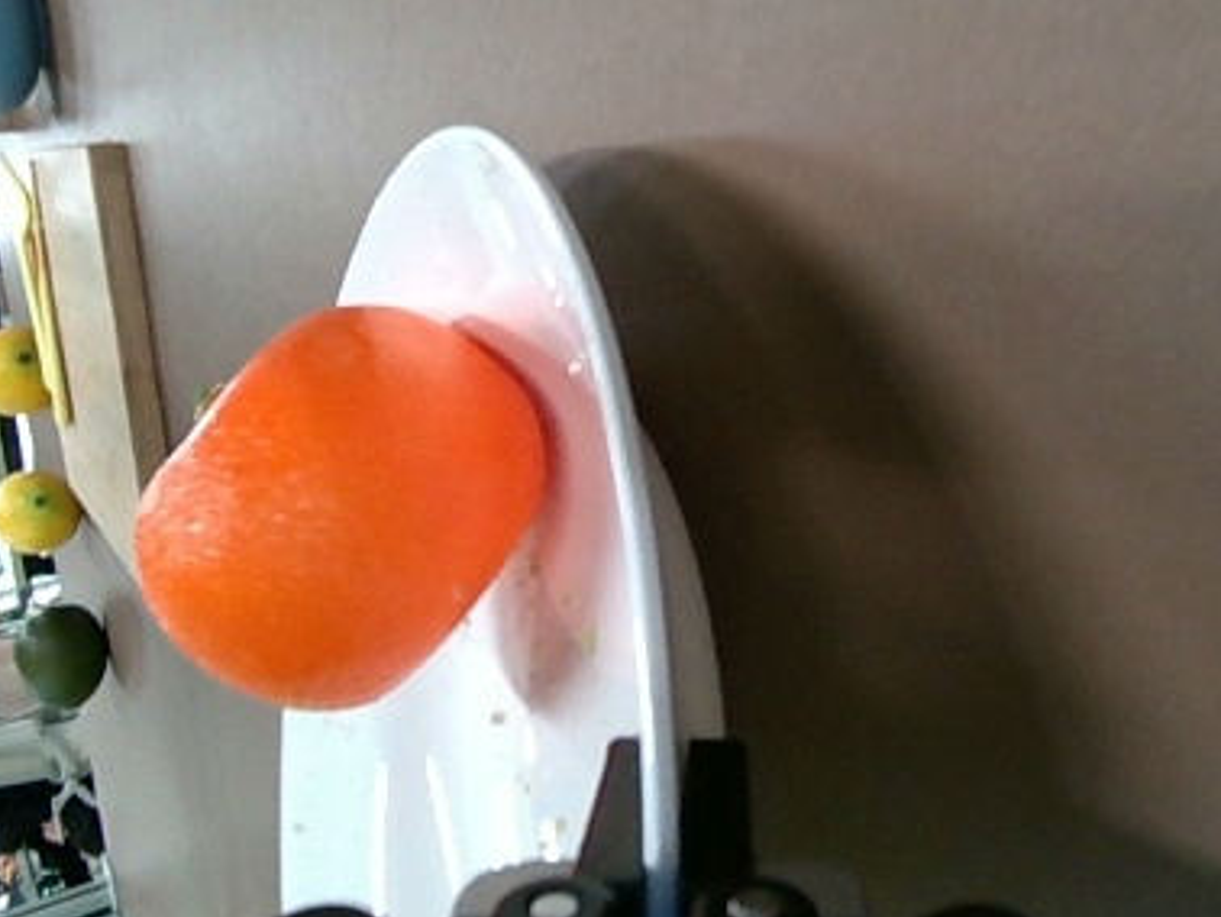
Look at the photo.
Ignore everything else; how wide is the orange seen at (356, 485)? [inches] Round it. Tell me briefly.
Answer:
Width-wise, the orange seen at (356, 485) comes in at 3 inches.
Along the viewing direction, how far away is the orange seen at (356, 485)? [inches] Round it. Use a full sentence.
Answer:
The distance from the camera to the orange seen at (356, 485) comes out to 8 inches.
